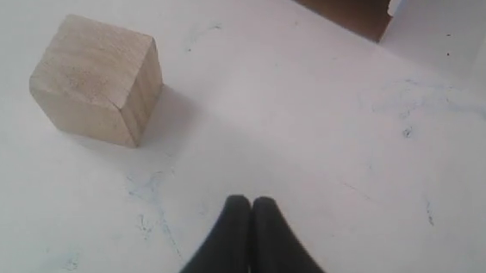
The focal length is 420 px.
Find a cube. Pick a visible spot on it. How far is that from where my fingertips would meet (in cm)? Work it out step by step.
Where the fingertips would meet: pixel (257, 240), depth ≈ 12.0 cm
Cube: pixel (96, 79), depth ≈ 27.4 cm
Ahead = object depth - fingertip depth = 27.4 - 12.0 = 15.4 cm
Right of the fingertips ≈ -10.3 cm
Down from the fingertips ≈ -6.2 cm
Distance = √(ahead² + right² + down²) = √(15.4² + (-10.3)² + (-6.2)²) = 19.5 cm
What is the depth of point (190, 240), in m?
0.295
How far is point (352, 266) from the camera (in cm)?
29.7
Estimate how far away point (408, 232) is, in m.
0.311
